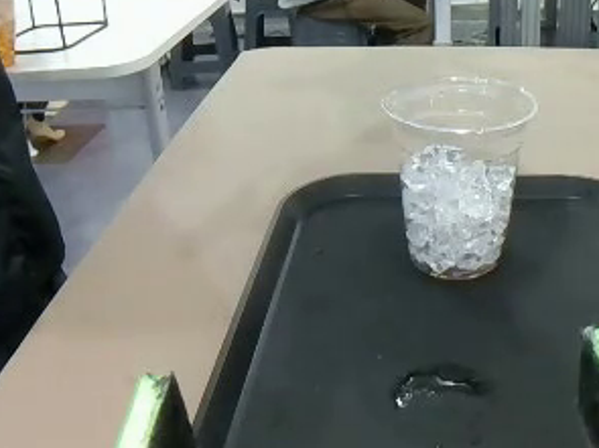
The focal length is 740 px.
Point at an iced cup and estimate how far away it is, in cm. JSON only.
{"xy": [439, 187], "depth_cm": 40.8}
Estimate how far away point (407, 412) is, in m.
0.35
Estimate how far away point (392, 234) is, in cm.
50.5
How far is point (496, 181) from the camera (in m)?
0.41
